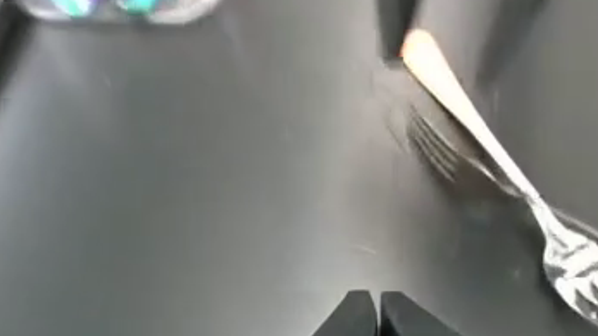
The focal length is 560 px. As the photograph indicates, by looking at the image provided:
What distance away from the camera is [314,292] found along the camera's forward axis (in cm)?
24.9

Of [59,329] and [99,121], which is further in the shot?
[99,121]

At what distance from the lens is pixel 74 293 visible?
10.90 inches

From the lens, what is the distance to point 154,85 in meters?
0.337

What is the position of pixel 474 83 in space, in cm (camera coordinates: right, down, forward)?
(9.1, -4.3, 28.8)

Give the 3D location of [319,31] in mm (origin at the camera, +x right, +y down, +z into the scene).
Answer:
(12, -78, 330)

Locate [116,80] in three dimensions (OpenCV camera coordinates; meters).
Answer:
(-0.109, -0.052, 0.347)

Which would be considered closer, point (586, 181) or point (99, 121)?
point (586, 181)

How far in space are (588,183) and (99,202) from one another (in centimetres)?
24.4

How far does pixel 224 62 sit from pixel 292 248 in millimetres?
128

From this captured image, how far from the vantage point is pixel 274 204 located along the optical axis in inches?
10.93

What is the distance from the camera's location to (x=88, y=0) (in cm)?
37.6

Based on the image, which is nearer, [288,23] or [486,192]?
[486,192]

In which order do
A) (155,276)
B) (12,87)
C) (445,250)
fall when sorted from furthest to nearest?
(12,87) → (155,276) → (445,250)

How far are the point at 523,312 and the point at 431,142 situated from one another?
9.4 centimetres

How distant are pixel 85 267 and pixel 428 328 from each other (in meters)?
0.238

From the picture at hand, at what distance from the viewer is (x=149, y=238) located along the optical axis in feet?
0.932

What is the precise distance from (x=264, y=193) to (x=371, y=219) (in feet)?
0.185

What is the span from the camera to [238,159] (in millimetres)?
296

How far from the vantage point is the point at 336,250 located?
257 mm

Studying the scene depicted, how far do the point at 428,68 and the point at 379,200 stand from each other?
81 mm

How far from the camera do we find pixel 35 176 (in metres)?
0.322

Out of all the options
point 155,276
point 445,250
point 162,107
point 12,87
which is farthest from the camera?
point 12,87
